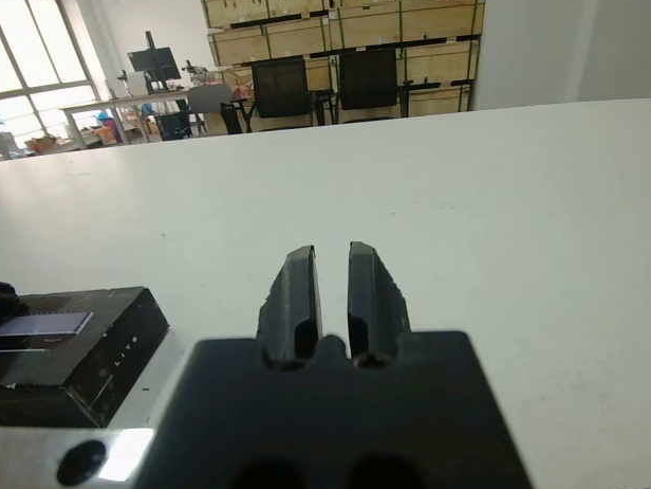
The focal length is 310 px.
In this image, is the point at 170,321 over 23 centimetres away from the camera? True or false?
False.
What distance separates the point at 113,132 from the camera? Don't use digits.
Four hundred three centimetres.
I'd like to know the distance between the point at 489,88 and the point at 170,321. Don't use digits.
Two hundred seventy-two centimetres.
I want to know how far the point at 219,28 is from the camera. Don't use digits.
Two hundred sixty-eight centimetres.
